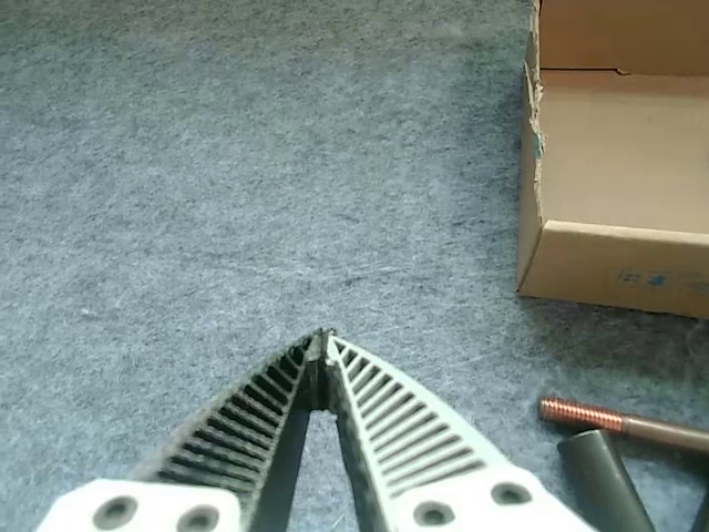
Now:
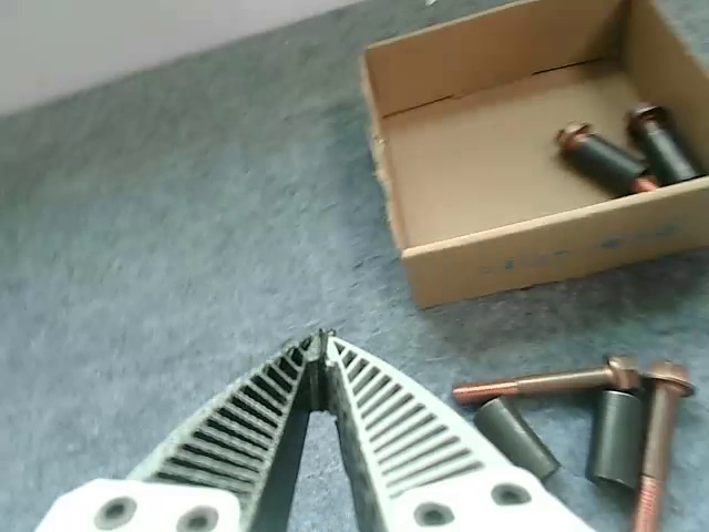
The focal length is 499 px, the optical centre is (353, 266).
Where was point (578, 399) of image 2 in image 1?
[687, 462]
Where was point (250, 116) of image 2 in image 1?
[374, 25]
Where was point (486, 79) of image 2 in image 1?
[666, 63]
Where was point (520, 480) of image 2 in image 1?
on the gripper
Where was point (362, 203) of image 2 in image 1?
[479, 157]
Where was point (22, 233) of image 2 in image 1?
[91, 73]
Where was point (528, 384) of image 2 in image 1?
[639, 425]
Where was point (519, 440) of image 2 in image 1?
[615, 489]
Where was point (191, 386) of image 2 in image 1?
[233, 293]
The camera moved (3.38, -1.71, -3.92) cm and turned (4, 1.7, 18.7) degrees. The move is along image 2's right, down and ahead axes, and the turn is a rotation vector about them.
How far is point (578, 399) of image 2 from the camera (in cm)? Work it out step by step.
Match in image 1: (687, 462)
Lens distortion: small
Corrected for the turn = (687, 462) rotated by (-4, -1.7, -18.7) degrees = (724, 381)
Shift in x = 724 - 578 = 146 px
Pixels from centre = 724 - 353 = 371 px
Depth = (focal length · move right - pixels from centre · move ahead) / shift = (499 · 3.38 - 371 · (-3.92)) / 146 = (1686.62 - (-1454.32)) / 146 = 3140.94 / 146 = 21.5 cm
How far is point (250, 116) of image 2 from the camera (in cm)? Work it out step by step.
Match in image 1: (374, 25)
Lens distortion: small
Corrected for the turn = (374, 25) rotated by (-4, -1.7, -18.7) degrees = (288, 74)
Shift in y = 74 - 116 = -42 px
Pixels from centre = 74 - 266 = -192 px
Depth = (focal length · move down - pixels from centre · move ahead) / shift = (499 · (-1.71) - (-192) · (-3.92)) / (-42) = (-853.29 - 752.64) / (-42) = -1605.93 / (-42) = 38.2 cm
